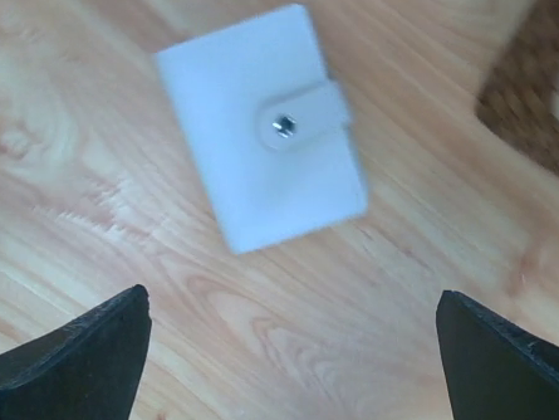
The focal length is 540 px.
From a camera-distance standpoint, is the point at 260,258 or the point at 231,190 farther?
the point at 260,258

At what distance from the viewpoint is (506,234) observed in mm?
296

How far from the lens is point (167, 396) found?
304 mm

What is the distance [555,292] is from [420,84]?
0.142 metres

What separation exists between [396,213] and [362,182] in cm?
2.9

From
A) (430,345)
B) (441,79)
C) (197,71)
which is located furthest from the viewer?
(430,345)

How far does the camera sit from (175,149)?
0.284 metres

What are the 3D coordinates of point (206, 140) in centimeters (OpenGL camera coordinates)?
(-3.5, 3.3, -26.6)

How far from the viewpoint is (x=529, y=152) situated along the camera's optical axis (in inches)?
10.91

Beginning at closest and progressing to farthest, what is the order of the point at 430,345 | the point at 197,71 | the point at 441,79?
the point at 197,71 < the point at 441,79 < the point at 430,345

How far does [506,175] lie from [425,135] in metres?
0.051

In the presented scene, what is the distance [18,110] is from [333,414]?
23.6 centimetres

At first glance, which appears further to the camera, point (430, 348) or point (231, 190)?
point (430, 348)

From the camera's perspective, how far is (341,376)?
1.002 ft

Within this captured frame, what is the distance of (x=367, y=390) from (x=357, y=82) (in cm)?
17.2

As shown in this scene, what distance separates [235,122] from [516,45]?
145 mm

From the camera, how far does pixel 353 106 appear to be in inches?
11.16

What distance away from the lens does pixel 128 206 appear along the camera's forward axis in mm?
287

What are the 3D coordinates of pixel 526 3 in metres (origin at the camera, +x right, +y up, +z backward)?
(0.127, 0.106, -0.279)

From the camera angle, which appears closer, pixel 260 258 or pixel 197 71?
pixel 197 71

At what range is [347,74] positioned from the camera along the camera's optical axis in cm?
28.1

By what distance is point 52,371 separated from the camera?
9.0 cm

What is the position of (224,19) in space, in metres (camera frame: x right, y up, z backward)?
(-0.027, 0.094, -0.275)
